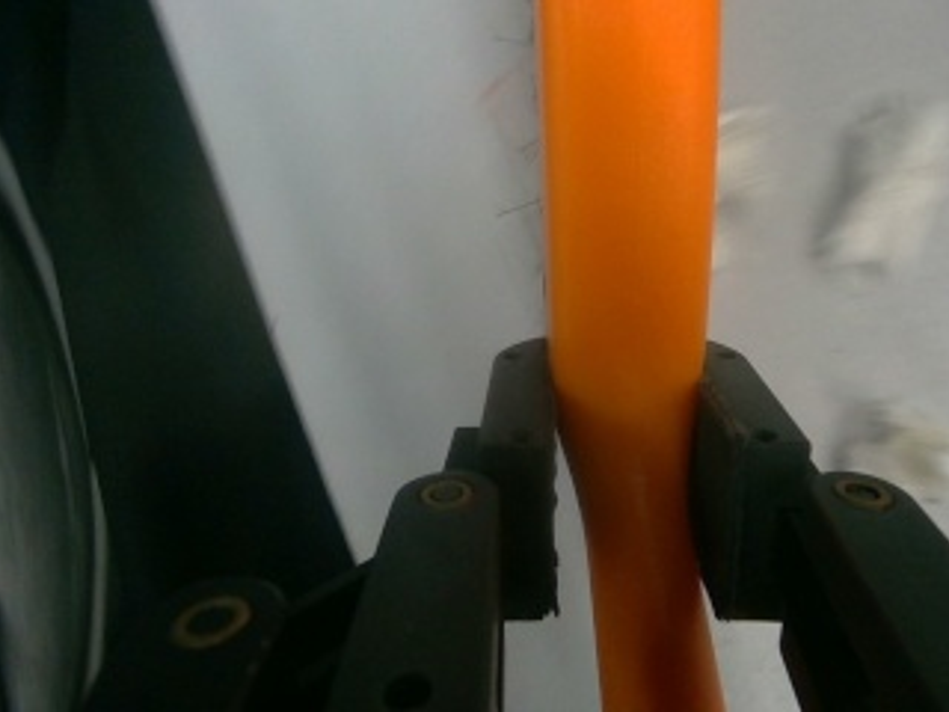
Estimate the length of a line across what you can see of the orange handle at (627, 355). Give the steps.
Actual size ≈ 2.1 cm
Edges: (554, 356), (702, 355)
Apparent size = √((702 − 554)² + (356 − 355)²) = 148 px
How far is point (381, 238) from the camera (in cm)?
18.0
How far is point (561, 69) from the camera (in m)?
0.083
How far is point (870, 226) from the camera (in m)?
0.155
